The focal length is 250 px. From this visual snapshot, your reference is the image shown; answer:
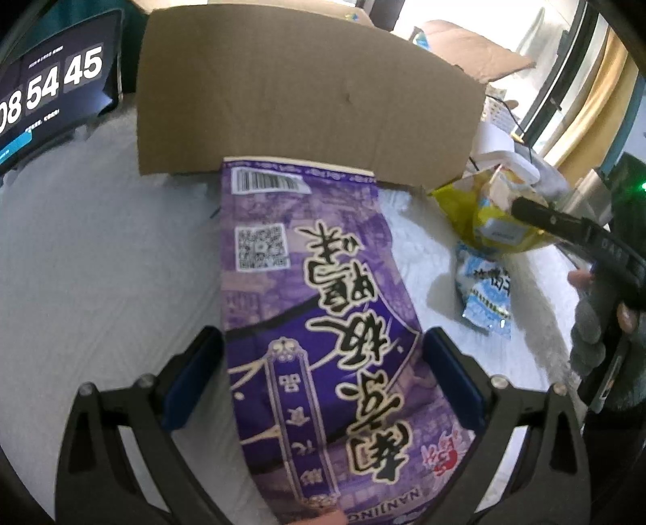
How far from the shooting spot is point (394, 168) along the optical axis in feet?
0.571

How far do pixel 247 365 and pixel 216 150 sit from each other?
119mm

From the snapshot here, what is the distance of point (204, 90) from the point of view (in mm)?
107

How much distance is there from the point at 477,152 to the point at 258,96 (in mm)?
280

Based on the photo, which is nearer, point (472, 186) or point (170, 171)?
point (170, 171)

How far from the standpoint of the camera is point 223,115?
119 millimetres

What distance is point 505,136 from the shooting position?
251 millimetres

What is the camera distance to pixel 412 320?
4.66 inches

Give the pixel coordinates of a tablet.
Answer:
(53, 89)

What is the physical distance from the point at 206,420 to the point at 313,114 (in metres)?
0.179

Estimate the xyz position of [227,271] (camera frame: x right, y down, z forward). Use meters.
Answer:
(-0.041, 0.004, 0.103)

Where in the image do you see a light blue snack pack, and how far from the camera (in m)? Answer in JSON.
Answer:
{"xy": [489, 291], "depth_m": 0.139}

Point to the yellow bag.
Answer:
[477, 210]

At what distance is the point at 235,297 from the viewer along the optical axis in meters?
0.099

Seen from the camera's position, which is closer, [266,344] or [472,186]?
[266,344]

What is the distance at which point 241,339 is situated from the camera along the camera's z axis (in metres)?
0.091

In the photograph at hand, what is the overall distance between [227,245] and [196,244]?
0.134 ft

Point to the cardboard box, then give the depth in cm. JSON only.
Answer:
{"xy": [303, 93], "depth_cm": 12.8}

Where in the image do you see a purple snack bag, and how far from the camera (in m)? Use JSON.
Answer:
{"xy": [315, 283], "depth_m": 0.113}

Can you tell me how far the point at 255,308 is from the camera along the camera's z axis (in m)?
0.099

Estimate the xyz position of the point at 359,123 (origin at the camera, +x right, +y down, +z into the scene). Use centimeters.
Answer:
(2.6, -9.3, 14.7)

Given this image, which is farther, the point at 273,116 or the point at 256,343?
the point at 273,116
